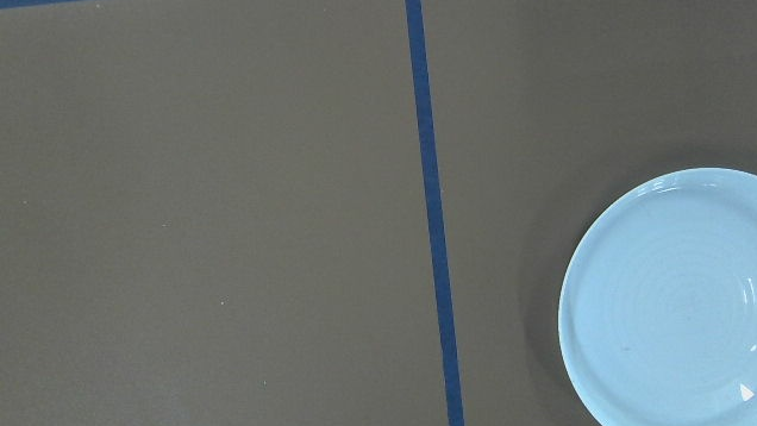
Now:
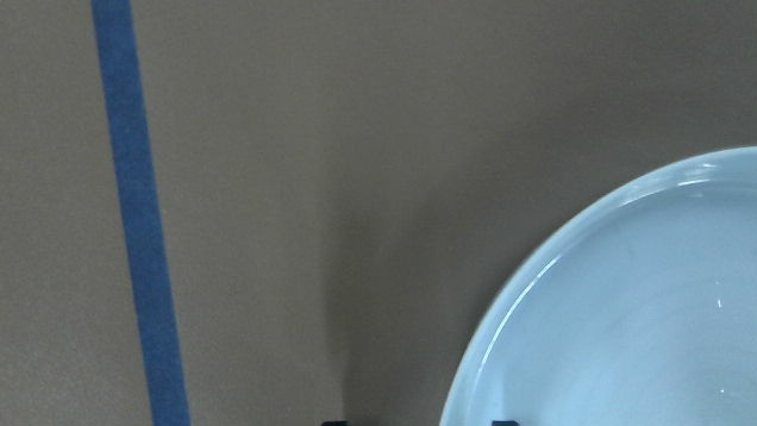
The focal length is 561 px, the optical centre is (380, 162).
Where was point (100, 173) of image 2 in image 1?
[410, 175]
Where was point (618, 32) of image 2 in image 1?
[642, 114]
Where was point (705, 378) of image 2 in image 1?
[685, 278]
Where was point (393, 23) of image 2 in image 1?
[537, 111]
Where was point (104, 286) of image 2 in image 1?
[410, 224]
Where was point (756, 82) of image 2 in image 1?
[712, 137]
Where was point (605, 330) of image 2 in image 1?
[635, 252]
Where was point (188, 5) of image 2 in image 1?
[448, 104]
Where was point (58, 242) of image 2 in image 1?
[392, 205]
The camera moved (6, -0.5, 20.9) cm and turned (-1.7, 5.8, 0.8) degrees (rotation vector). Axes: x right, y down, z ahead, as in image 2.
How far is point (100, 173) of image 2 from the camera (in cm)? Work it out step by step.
Match in image 1: (410, 175)
Lens distortion: small
With the camera's turn undone = (410, 175) rotated by (1.7, -5.8, -0.8) degrees = (353, 158)
Parallax in x = 353 - 100 = 253 px
Pixels from centre = 353 - 380 = -27 px
Depth = (focal length * move right - pixels from centre * move ahead) / parallax = (561 * 6 - (-27) * 20.9) / 253 = (3366 - (-564.3)) / 253 = 3930.3 / 253 = 15.5 cm
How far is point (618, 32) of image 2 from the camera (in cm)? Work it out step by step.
Match in image 1: (642, 114)
Lens distortion: small
With the camera's turn undone = (642, 114) rotated by (1.7, -5.8, -0.8) degrees = (576, 96)
Parallax in y = 96 - 32 = 64 px
Pixels from centre = 96 - 162 = -66 px
Depth = (focal length * move down - pixels from centre * move ahead) / parallax = (561 * (-0.5) - (-66) * 20.9) / 64 = (-280.5 - (-1379.4)) / 64 = 1098.9 / 64 = 17.2 cm
